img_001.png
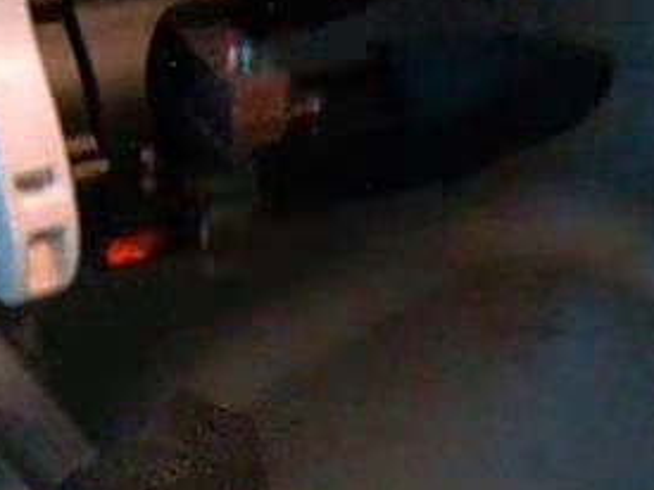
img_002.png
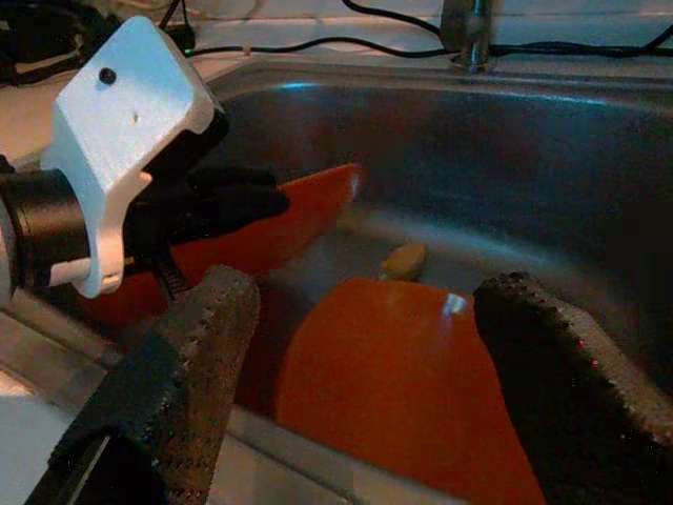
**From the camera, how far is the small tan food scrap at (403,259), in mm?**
457

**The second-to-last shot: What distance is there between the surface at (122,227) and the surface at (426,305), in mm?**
295

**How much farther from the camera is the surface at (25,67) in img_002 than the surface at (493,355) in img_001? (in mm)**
219

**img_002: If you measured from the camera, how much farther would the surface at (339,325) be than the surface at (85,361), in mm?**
156

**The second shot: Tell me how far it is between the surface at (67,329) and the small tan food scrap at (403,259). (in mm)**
331

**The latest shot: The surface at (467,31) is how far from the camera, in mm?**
388

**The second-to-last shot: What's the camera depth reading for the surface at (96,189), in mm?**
155

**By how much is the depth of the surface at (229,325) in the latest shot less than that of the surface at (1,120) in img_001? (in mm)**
52

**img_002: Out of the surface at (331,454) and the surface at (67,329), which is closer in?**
surface at (331,454)

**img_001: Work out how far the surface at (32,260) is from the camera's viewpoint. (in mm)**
147

